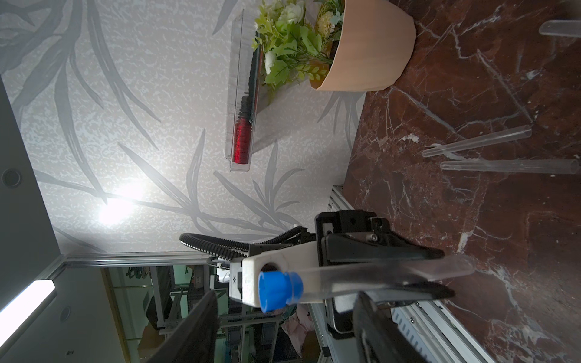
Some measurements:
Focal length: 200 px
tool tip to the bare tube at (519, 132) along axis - 21 centimetres
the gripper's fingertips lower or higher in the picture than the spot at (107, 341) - higher
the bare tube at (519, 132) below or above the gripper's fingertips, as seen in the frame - above
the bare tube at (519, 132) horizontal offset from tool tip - right 31 centimetres
